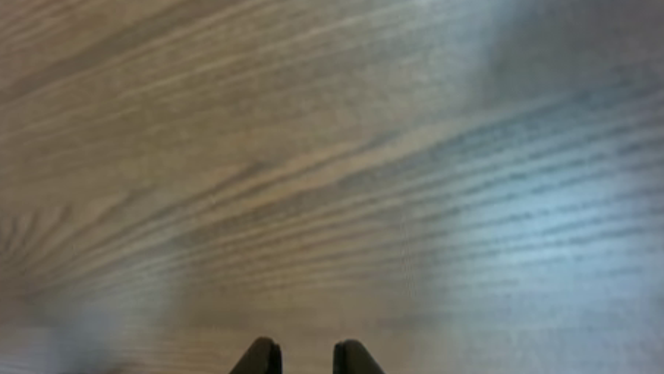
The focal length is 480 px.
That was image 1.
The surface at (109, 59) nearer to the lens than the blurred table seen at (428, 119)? No.
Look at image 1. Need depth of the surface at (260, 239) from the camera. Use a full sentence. From the look of it, the surface at (260, 239) is 289 mm from the camera.
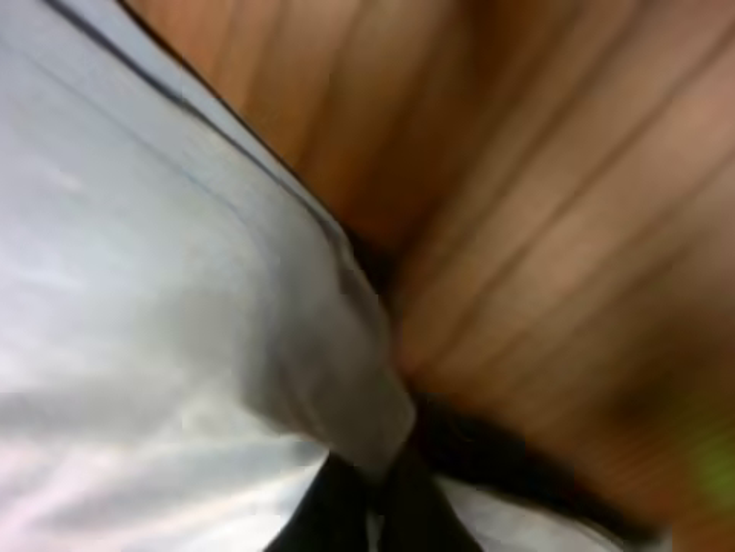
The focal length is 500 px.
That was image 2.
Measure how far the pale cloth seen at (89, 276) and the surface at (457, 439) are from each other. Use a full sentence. distance from the pale cloth seen at (89, 276) to the surface at (457, 439) is roughly 93 mm
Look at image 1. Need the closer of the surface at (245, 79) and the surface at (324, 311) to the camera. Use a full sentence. In the comparison between the surface at (245, 79) and the surface at (324, 311), the closer to the camera is the surface at (245, 79).
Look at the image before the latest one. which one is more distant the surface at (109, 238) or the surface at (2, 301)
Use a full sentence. Comparing how far the surface at (109, 238) and the surface at (2, 301) are from the camera, the farther is the surface at (2, 301).
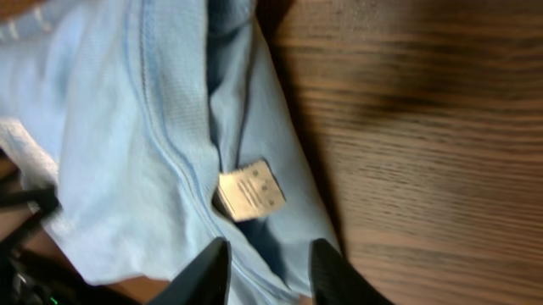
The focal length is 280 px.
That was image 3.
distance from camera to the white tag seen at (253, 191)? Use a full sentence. In this image, the depth of the white tag seen at (253, 191) is roughly 130 mm.
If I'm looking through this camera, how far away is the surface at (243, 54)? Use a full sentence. The estimated depth of the surface at (243, 54) from the camera is 106 mm.
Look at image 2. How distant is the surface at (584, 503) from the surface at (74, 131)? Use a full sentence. Taking depth into account, the surface at (74, 131) and the surface at (584, 503) are 146 mm apart.
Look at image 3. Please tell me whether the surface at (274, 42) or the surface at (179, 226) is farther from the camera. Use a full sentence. Seen from the camera, of the surface at (274, 42) and the surface at (179, 226) the further one is the surface at (179, 226).
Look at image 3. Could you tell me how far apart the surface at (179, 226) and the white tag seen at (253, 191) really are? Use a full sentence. The direct distance between the surface at (179, 226) and the white tag seen at (253, 191) works out to 55 mm.
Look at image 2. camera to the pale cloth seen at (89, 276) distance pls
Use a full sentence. Seen from the camera, the pale cloth seen at (89, 276) lies at a depth of 111 mm.
